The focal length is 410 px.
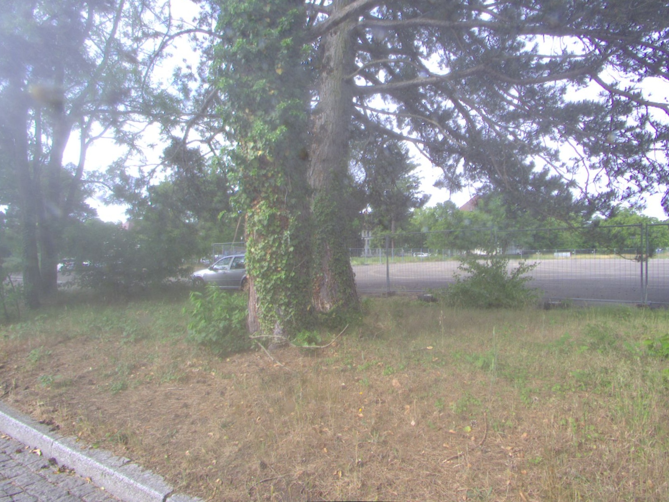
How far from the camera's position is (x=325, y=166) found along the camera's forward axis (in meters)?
7.53

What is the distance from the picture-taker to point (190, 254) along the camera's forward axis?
14431 millimetres

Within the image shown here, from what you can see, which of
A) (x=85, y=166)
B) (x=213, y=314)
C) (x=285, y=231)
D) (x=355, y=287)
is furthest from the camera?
(x=85, y=166)

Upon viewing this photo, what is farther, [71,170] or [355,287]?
[71,170]

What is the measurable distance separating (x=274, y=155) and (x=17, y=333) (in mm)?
4789

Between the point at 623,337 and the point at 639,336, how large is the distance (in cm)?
37

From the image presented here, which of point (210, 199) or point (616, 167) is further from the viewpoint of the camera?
point (210, 199)

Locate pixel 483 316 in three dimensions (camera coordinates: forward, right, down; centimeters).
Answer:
(763, 283, 118)

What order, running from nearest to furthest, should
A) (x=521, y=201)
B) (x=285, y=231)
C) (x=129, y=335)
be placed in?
(x=285, y=231)
(x=129, y=335)
(x=521, y=201)

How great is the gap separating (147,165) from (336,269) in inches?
260

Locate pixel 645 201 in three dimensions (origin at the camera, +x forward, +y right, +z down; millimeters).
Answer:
(7126, 5559, -845)

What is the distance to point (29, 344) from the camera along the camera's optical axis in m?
6.01

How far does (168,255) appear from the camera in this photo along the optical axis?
12613 mm

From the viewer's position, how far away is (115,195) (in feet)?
42.9

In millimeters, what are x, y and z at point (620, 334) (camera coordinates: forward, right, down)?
(5389, 3870, 1085)

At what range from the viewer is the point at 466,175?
1278 cm

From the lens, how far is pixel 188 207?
12606mm

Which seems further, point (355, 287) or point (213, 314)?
point (355, 287)

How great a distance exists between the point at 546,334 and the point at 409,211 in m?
9.71

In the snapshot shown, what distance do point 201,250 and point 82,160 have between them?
4382 mm

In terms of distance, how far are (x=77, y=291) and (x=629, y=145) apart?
14048 millimetres

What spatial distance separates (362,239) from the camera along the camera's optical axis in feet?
47.6

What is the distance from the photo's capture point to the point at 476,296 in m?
9.77
